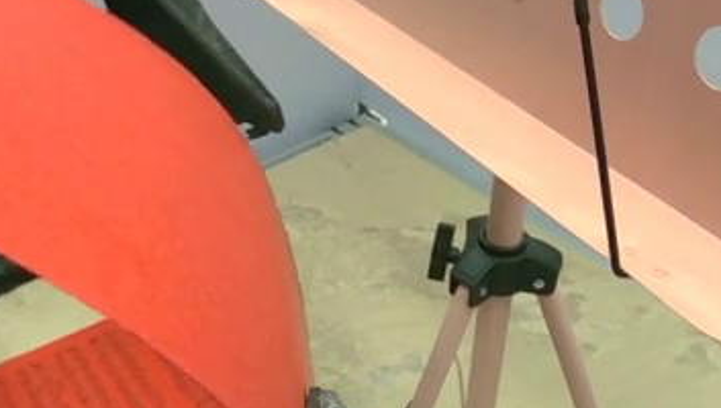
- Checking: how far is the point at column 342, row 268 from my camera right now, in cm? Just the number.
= 94.6
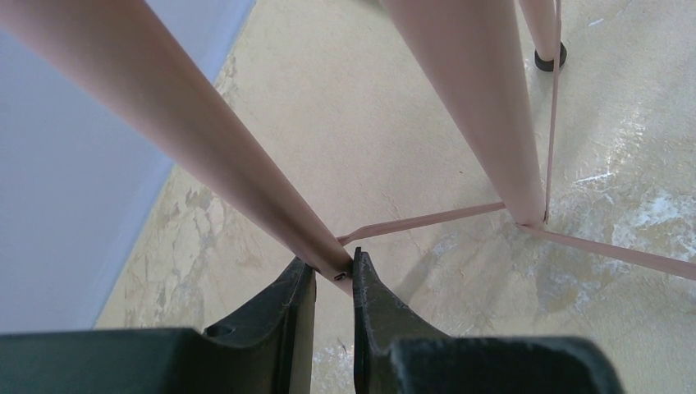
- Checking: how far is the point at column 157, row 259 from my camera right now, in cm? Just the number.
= 43.1
